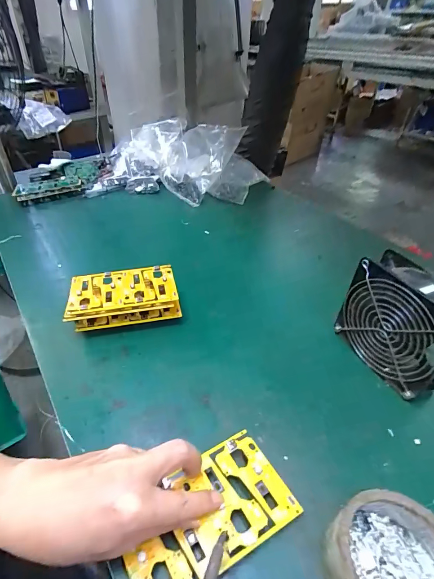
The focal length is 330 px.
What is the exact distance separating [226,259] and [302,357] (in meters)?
0.220

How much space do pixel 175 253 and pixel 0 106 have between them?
118.8 centimetres

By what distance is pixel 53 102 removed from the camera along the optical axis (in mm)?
1319

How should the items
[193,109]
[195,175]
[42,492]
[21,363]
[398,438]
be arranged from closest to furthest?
[42,492], [398,438], [195,175], [193,109], [21,363]

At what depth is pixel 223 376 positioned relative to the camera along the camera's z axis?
15.18 inches

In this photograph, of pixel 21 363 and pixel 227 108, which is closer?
pixel 227 108

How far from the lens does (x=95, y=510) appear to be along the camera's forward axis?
203 mm

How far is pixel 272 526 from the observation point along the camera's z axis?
26.2 centimetres

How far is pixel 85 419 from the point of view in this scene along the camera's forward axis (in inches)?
13.02

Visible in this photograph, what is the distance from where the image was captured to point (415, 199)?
2.229 metres

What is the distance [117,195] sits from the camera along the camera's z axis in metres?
0.738

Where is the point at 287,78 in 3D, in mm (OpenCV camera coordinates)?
(145, -454, 740)

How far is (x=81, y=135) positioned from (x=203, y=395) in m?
1.414

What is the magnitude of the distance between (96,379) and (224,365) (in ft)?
0.504

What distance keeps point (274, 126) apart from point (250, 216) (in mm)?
283

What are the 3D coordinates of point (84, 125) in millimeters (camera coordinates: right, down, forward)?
(-563, -683, 1332)

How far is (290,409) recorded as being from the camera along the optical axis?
1.179 ft

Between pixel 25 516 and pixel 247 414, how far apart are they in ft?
0.718

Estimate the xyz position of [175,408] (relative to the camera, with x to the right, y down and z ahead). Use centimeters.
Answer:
(-4.7, 13.1, 34.8)

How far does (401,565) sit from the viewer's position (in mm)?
256

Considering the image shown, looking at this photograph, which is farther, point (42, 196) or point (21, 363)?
point (21, 363)

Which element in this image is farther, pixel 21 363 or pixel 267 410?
pixel 21 363

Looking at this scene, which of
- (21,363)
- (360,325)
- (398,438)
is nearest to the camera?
(398,438)
